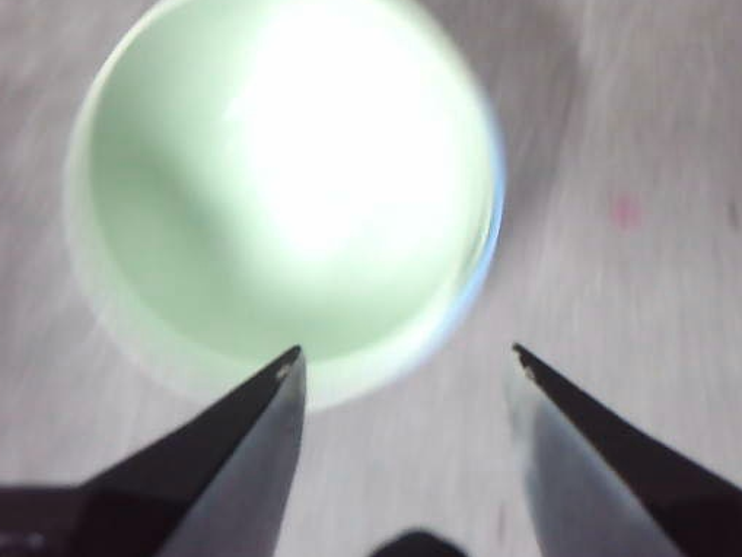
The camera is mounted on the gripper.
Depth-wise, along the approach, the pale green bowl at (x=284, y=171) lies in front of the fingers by 0.145 meters.
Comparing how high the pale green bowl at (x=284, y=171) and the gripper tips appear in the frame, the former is higher.
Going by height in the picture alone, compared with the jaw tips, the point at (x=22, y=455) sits lower.
